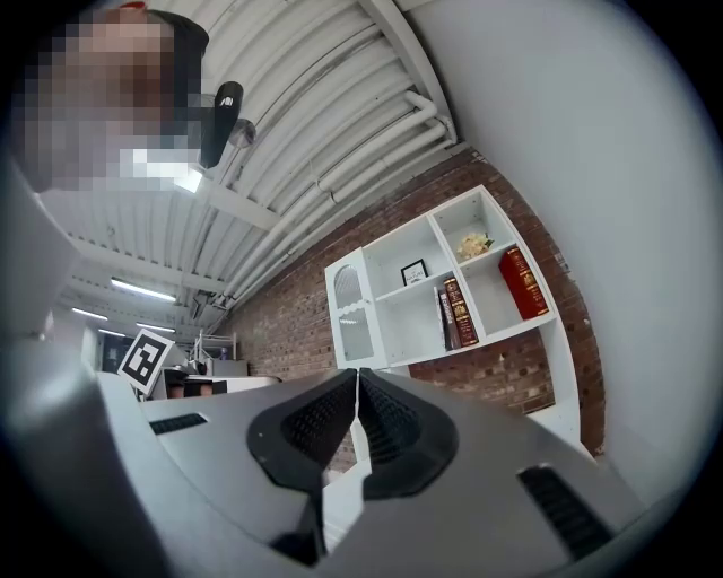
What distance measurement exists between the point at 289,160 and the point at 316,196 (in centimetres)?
47.9

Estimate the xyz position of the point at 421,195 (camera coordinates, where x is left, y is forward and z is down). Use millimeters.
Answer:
(-446, 1159, -699)

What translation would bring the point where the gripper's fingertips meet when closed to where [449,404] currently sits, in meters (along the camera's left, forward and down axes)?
(-0.046, -0.043, -0.001)

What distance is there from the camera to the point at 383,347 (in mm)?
743

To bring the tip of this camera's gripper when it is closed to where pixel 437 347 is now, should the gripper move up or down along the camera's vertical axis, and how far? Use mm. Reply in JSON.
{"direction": "down", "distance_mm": 254}

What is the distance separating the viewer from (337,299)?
3.200 ft

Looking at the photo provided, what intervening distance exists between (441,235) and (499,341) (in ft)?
2.037

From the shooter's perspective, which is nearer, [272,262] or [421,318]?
[421,318]

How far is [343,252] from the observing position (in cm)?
149.4

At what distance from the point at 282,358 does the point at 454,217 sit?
1974 millimetres

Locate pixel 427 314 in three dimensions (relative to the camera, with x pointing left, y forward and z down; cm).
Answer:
(-35.3, 89.2, 14.2)

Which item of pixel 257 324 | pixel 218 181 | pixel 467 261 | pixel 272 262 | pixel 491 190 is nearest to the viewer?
pixel 467 261

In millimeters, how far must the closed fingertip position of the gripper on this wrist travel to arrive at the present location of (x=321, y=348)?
1409

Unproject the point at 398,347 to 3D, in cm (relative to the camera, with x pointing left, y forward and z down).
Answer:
(-18.6, 86.0, 30.9)

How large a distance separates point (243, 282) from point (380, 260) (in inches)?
82.67

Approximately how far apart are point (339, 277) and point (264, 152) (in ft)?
4.155

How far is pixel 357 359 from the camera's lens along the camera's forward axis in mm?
807

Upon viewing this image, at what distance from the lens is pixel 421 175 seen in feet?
3.924

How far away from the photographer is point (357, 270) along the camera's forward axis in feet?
3.047

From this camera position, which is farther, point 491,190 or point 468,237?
point 491,190

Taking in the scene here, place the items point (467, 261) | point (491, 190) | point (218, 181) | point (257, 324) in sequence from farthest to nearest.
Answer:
point (257, 324) > point (218, 181) > point (491, 190) > point (467, 261)

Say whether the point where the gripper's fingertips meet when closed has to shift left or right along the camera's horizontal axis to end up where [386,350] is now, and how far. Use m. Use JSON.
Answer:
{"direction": "right", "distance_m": 0.117}

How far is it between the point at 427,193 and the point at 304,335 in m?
1.617

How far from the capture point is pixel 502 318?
66.5 centimetres

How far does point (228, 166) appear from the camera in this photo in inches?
42.17

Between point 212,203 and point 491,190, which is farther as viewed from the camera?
point 212,203

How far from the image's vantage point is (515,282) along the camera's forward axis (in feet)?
1.828
